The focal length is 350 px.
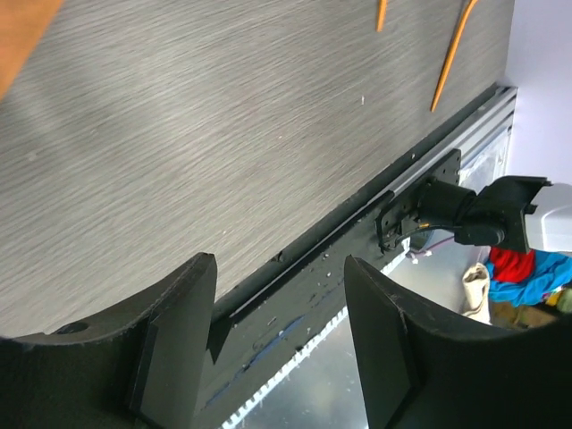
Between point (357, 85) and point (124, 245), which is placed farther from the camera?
point (357, 85)

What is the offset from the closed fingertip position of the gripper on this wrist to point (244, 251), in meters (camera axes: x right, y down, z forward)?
(-0.035, 0.013, 0.167)

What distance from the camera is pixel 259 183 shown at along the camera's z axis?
0.991ft

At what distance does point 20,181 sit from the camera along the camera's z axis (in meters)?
0.190

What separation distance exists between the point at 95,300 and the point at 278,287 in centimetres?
17.8

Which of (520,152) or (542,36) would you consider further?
(520,152)

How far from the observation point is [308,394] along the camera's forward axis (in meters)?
0.482

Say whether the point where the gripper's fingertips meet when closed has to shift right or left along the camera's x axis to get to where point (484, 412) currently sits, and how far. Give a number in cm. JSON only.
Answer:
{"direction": "right", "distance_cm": 3.3}

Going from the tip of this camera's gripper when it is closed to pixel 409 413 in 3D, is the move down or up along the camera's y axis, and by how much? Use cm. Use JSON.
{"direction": "down", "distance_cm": 2.4}

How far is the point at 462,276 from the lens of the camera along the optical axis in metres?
0.752

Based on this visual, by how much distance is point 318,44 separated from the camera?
0.964 feet

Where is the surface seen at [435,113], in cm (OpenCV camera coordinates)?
(19.7, -13.6, 46.1)

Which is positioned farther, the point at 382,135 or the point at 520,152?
the point at 520,152

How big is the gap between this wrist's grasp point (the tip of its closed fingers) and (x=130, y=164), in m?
0.134

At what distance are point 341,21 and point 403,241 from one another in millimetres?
320

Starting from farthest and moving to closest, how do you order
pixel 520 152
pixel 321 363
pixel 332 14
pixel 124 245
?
pixel 520 152, pixel 321 363, pixel 332 14, pixel 124 245

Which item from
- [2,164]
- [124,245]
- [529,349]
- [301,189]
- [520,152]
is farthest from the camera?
[520,152]

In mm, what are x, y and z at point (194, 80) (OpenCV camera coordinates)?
(-62, -91, 235)

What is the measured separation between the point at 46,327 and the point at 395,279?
0.453m

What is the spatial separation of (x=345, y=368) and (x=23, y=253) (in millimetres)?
457

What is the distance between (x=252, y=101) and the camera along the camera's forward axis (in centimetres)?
27.0

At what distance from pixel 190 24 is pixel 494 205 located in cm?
36.0

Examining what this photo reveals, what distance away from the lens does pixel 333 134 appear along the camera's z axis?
34.4 cm

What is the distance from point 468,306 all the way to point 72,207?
0.845 m

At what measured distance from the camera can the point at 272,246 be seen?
1.107 feet

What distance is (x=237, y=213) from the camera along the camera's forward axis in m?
0.297

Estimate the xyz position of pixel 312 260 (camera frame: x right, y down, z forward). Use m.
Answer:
(0.028, 0.049, 0.391)
